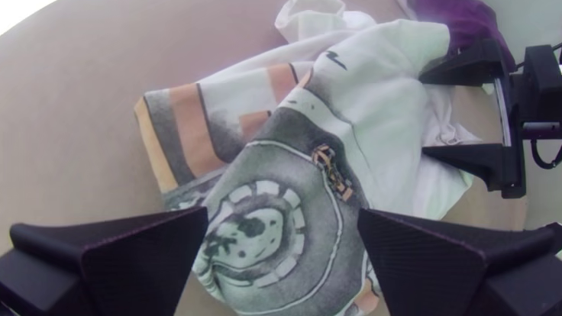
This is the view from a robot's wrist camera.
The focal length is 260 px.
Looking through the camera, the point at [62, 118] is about 13.9 centimeters away.
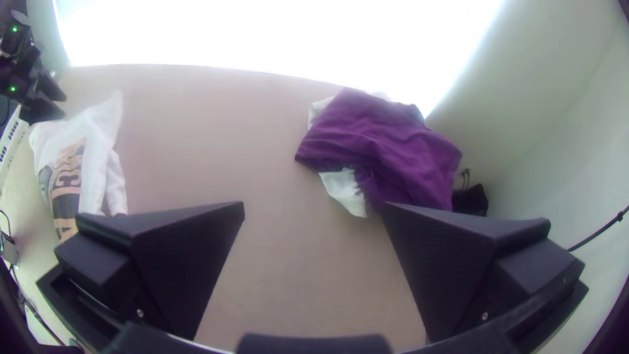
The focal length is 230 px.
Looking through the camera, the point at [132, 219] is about 4.8 centimeters away.
